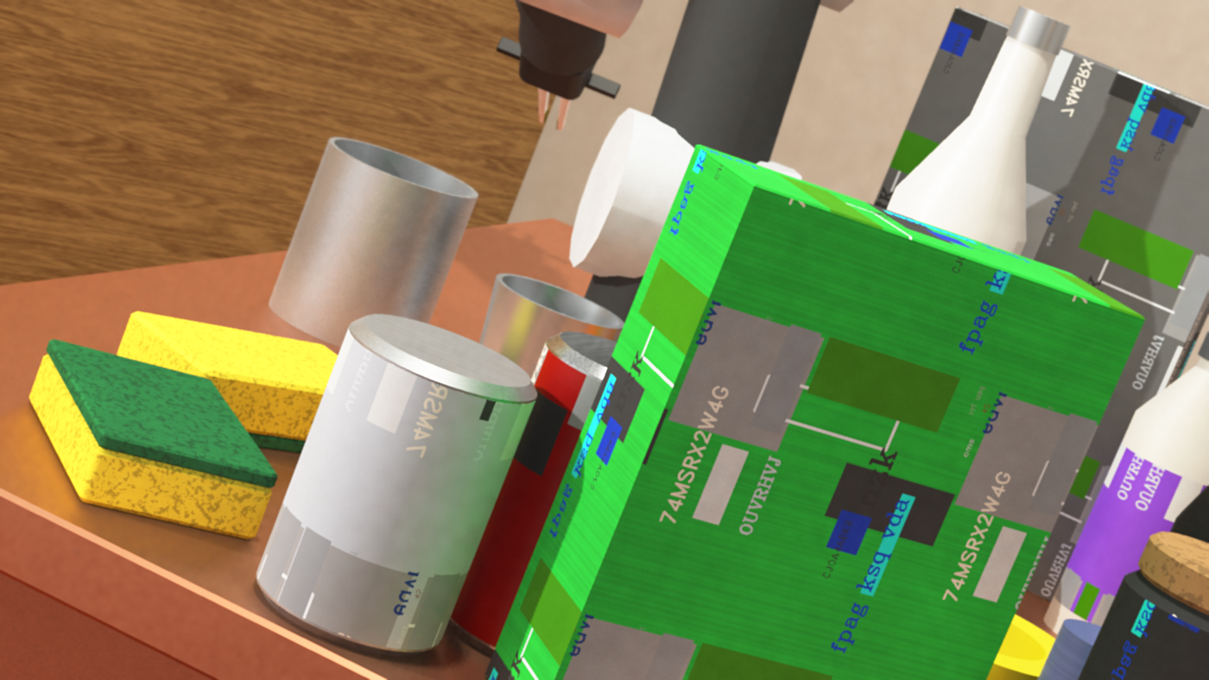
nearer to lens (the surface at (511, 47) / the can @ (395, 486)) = can @ (395, 486)
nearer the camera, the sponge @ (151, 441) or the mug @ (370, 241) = sponge
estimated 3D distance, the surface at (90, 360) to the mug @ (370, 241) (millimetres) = 321
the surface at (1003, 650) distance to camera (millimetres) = 1233
